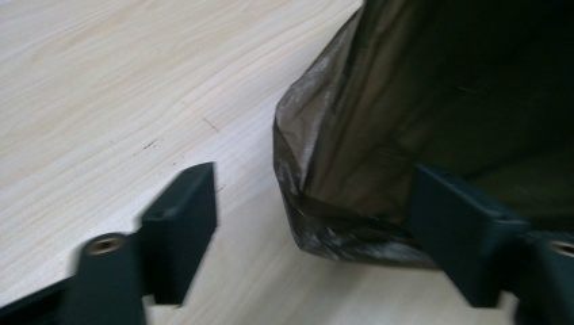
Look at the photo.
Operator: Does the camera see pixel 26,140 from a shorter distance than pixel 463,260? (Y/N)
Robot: N
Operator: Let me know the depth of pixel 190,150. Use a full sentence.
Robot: Pixel 190,150 is at a depth of 219 millimeters.
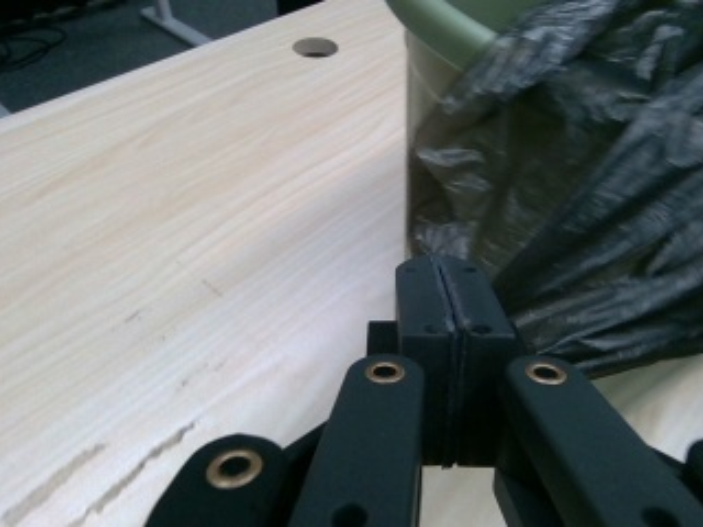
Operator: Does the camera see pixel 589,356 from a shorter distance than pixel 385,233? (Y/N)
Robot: Y
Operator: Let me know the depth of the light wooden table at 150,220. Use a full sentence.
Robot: The light wooden table at 150,220 is at a depth of 351 millimeters.
